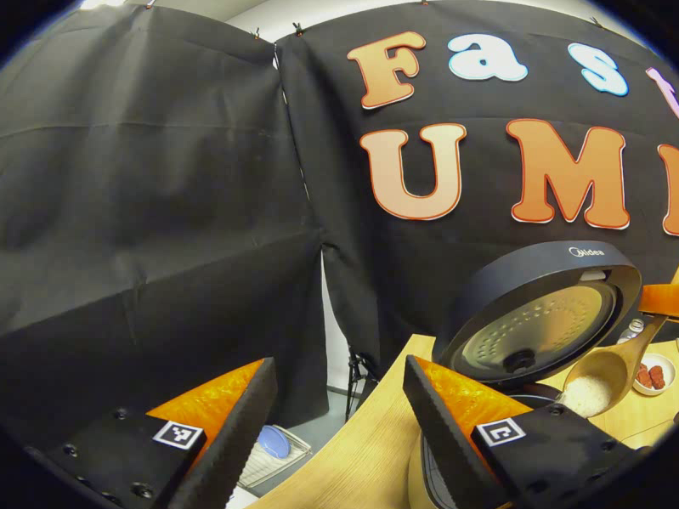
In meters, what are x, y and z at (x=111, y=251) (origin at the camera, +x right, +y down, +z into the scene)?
(-0.427, -0.006, 0.380)

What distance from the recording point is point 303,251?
91.1 cm

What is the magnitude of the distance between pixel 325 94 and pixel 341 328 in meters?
1.069

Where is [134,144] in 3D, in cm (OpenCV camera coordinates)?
(-44.2, -27.2, 41.9)

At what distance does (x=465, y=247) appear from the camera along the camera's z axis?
73.4 cm

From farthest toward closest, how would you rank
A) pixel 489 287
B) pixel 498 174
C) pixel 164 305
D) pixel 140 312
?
pixel 498 174, pixel 164 305, pixel 140 312, pixel 489 287

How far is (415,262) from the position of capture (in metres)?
0.855

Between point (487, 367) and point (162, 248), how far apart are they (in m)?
0.623

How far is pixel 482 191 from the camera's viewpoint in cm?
65.5

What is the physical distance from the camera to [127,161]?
16.12 inches

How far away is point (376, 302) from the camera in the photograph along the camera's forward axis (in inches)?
41.65

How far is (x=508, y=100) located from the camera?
52.2cm

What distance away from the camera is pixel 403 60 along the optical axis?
64.7 centimetres

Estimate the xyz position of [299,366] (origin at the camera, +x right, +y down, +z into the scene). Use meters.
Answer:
(-0.154, 0.501, 0.978)

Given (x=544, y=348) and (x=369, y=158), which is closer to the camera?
(x=544, y=348)

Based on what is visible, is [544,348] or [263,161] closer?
[544,348]

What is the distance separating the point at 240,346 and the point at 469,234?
28.99 inches

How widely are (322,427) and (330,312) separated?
0.780m

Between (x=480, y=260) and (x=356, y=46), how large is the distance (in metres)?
0.945

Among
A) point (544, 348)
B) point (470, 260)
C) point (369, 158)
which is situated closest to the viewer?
point (544, 348)

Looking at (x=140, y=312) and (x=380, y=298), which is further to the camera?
(x=380, y=298)

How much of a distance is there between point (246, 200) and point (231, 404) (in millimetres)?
709

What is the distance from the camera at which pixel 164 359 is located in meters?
0.457
